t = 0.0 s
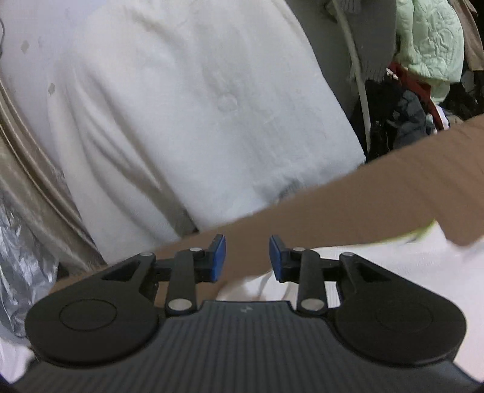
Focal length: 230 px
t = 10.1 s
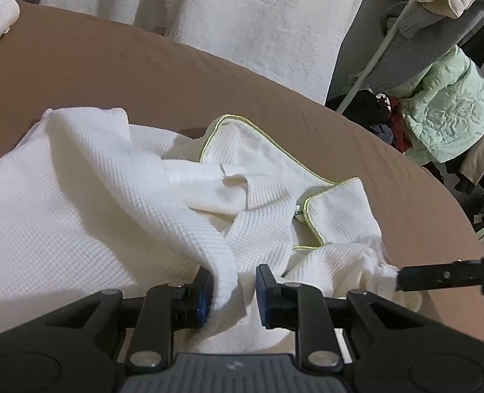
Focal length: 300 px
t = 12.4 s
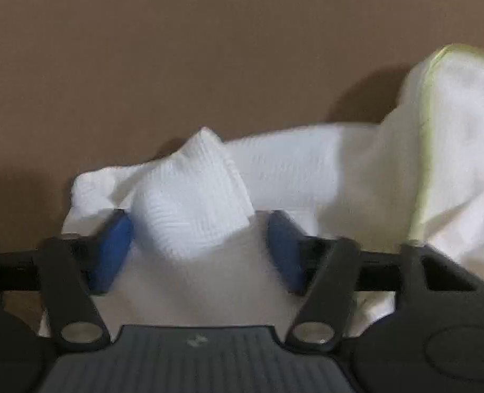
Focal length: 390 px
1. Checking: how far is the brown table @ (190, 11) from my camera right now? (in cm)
About 23 cm
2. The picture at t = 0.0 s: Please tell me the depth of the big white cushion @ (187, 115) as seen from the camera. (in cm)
About 47 cm
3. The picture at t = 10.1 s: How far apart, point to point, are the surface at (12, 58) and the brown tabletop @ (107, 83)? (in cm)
About 14 cm
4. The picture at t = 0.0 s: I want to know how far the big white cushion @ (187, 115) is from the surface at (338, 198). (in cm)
About 35 cm
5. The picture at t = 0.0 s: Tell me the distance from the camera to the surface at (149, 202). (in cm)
About 59 cm
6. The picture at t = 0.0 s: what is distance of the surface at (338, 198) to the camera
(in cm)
About 33 cm
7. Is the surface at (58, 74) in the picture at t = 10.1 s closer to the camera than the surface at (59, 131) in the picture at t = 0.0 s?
Yes
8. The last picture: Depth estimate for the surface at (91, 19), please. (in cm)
About 23 cm
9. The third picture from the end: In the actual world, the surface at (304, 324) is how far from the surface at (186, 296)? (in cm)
About 4 cm
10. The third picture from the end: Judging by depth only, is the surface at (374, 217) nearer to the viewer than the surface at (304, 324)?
No
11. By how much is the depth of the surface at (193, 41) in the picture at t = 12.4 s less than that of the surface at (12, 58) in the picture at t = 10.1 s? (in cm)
4 cm
